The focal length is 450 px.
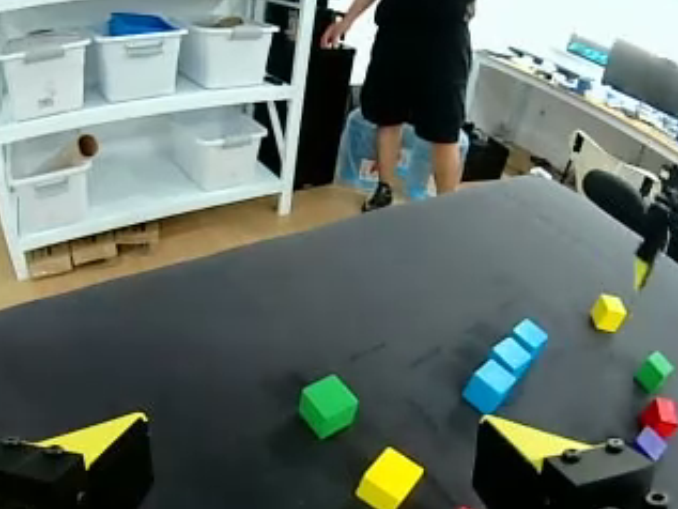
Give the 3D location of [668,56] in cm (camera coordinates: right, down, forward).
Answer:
(243.7, -143.7, 240.9)

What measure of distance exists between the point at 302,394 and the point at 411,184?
1965 millimetres

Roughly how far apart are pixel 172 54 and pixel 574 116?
2.73m

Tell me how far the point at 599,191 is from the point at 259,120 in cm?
146.9

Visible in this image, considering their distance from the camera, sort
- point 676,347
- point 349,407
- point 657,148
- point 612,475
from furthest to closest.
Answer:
point 657,148
point 676,347
point 349,407
point 612,475

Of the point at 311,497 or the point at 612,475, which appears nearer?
the point at 612,475

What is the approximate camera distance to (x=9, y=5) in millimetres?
848

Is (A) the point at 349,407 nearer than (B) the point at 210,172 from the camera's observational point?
Yes

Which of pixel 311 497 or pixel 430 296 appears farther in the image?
pixel 430 296

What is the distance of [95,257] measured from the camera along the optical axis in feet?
4.67

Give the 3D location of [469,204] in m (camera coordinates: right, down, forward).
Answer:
(0.201, -0.077, 0.672)

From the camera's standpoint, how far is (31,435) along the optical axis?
0.25 m

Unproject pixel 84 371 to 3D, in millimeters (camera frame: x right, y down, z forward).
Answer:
(-200, 93, 307)

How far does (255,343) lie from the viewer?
373 millimetres

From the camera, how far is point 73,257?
137.8 cm

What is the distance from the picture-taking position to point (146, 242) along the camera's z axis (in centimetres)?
153.7

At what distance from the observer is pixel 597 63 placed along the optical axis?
262.5 centimetres

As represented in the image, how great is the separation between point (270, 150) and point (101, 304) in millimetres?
1635

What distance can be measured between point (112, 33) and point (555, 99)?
112.58 inches

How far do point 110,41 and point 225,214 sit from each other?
886 millimetres

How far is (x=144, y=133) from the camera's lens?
1.76m

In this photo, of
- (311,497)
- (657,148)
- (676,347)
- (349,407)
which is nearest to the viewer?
(311,497)

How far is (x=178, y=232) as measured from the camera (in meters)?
1.67
